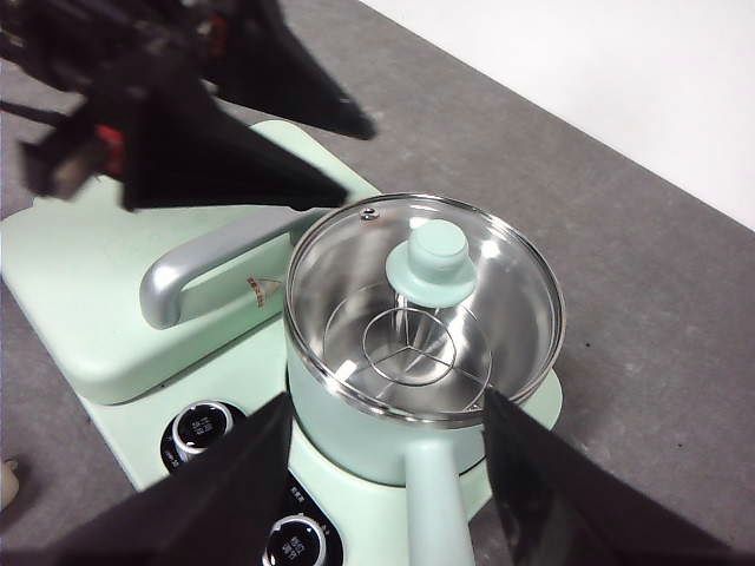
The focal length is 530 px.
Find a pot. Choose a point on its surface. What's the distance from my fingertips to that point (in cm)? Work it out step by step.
Where the fingertips would meet: pixel (391, 408), depth ≈ 12.3 cm
Pot: pixel (373, 307), depth ≈ 33.5 cm
Forward = object depth - fingertip depth = 33.5 - 12.3 = 21.2 cm
Right of the fingertips ≈ -0.9 cm
Down from the fingertips ≈ -1.3 cm
Total distance = √(forward² + right² + down²) = √(21.2² + (-0.9)² + (-1.3)²) = 21.3 cm
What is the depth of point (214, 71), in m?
0.25
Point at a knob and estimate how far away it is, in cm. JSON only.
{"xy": [203, 421], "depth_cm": 30.5}
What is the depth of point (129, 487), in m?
0.35
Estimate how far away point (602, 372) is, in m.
0.46
